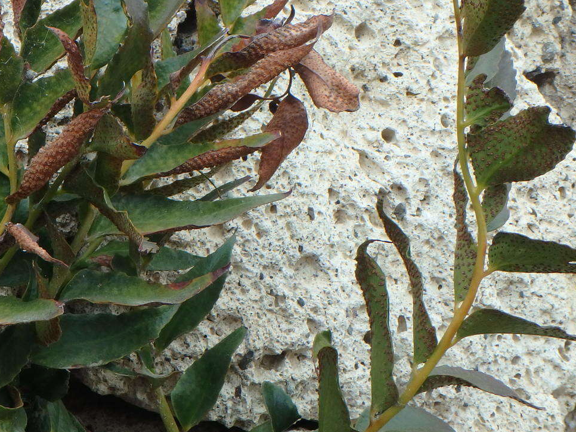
Please, the length of the holly-like toothed leaf at (179, 211)? Roughly is fine. Spell it out. Answer: eight centimetres
Please give distance of the holly-like toothed leaf at (179, 211) from the dark green leathery leaf at (377, 331). Roughly is fine. Spell it out. Answer: eleven centimetres
